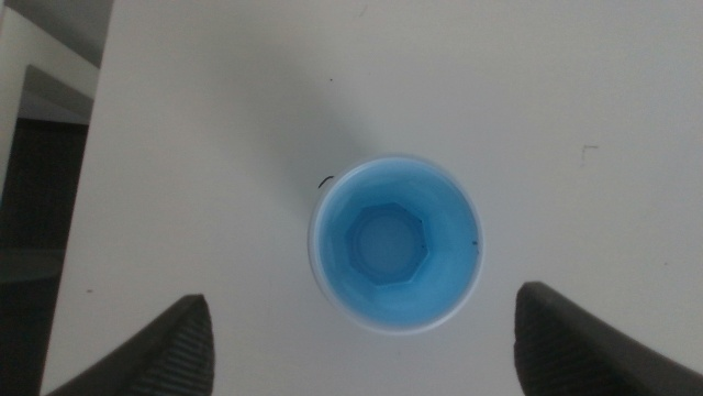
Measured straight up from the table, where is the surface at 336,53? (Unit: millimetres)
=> approximately 0 millimeters
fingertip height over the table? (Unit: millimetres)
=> approximately 159 millimeters
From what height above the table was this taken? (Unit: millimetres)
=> approximately 280 millimeters
